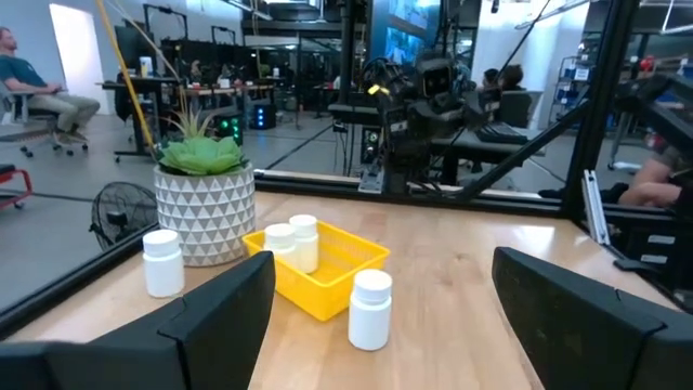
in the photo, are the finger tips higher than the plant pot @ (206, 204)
no
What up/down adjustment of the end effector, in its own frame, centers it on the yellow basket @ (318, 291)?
15.4 centimetres down
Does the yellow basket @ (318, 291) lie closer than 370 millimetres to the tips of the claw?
yes
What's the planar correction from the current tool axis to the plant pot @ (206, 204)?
19.2 centimetres to the left / 10.1 centimetres down
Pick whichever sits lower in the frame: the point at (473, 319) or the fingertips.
the point at (473, 319)
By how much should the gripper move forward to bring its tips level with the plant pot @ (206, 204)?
31.5 centimetres
